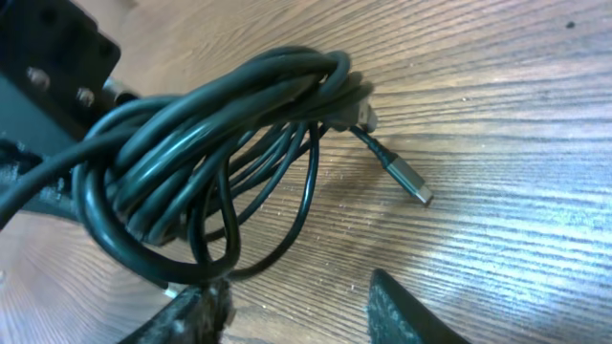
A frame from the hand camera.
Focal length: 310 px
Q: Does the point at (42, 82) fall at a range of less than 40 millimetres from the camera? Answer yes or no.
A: no
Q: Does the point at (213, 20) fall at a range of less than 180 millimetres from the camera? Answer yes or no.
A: no
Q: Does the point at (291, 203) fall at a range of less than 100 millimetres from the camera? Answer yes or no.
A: no
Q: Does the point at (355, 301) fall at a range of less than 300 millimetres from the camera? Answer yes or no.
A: yes
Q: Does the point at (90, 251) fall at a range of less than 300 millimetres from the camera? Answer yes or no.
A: no
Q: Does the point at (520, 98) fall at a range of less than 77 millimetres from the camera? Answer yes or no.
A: no
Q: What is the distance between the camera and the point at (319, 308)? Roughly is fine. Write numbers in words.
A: one hundred eighty-five millimetres
